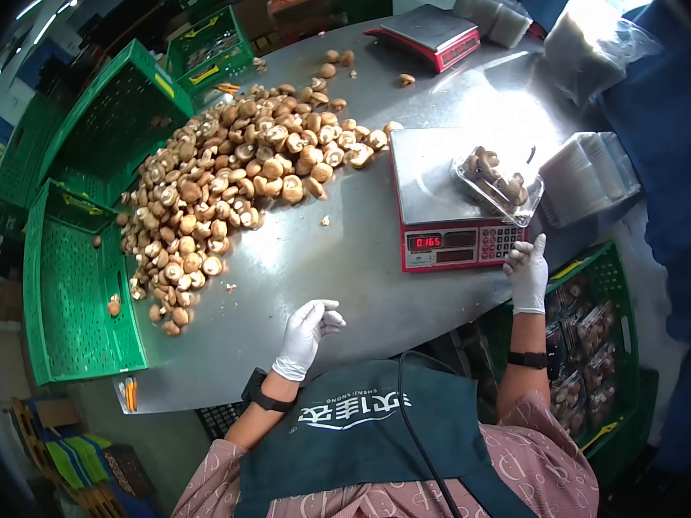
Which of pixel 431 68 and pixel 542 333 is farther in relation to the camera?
pixel 431 68

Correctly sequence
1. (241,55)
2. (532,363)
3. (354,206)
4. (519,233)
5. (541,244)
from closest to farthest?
(532,363), (541,244), (519,233), (354,206), (241,55)

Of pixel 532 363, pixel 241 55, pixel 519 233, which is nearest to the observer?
pixel 532 363

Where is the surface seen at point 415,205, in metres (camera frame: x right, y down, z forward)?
(0.135, -0.102, 0.491)

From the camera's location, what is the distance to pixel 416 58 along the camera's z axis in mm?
640

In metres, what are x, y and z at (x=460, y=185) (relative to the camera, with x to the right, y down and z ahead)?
(0.226, -0.144, 0.474)

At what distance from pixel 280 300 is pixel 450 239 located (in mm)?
406

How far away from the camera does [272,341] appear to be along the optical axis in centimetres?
59.3

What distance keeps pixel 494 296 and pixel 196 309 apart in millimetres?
767

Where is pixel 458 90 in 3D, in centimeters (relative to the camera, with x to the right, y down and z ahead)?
(34.2, -50.9, 63.1)

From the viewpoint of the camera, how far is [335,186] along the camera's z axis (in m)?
0.64

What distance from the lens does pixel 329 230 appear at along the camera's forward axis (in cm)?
62.3

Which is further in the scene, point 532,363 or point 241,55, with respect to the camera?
point 241,55

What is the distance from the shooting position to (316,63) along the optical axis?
73.6 centimetres

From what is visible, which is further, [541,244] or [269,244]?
[269,244]

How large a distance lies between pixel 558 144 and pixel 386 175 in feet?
2.01

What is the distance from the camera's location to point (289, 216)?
64.8 cm

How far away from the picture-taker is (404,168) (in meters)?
0.50

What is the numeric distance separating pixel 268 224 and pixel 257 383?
38.6 centimetres

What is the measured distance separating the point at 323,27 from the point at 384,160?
1857 mm

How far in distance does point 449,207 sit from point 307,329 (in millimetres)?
350

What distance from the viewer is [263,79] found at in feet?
2.46

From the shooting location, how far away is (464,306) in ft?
1.81
